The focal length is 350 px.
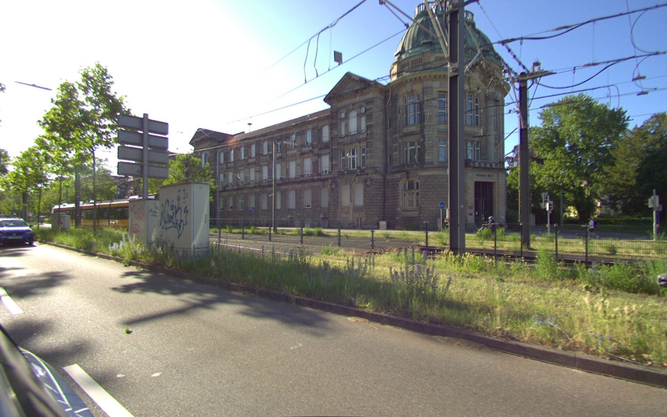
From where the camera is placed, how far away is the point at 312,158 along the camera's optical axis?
5056cm

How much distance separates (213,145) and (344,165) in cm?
3549

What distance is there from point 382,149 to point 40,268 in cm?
3757

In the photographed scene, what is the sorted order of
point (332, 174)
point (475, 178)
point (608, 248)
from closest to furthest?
point (608, 248), point (475, 178), point (332, 174)

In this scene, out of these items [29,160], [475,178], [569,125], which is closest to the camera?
[29,160]

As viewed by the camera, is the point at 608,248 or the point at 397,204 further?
the point at 397,204

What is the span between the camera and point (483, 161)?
38532 millimetres

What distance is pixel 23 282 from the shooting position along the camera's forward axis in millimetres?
7629

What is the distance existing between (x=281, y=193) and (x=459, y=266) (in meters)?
47.6

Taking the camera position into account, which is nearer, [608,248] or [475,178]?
[608,248]

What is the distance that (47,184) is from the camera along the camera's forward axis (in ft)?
102

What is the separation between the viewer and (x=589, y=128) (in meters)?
54.4

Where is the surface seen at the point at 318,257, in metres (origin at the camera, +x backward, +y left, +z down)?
(-11.07, 0.32, 1.56)

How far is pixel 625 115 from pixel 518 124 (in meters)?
59.4

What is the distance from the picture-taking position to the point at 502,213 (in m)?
39.0

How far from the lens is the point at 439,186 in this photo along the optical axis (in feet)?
126

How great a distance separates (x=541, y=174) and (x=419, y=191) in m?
38.6

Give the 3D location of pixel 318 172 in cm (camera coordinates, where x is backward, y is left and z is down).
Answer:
(-4980, 143, -484)

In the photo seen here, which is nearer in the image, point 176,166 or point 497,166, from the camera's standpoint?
point 497,166

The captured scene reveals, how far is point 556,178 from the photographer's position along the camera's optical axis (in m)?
66.3

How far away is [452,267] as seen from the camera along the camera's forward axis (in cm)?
893

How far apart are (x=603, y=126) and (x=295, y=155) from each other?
48.4m

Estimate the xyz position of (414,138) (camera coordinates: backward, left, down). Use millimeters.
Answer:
(-40037, -9948, -7779)
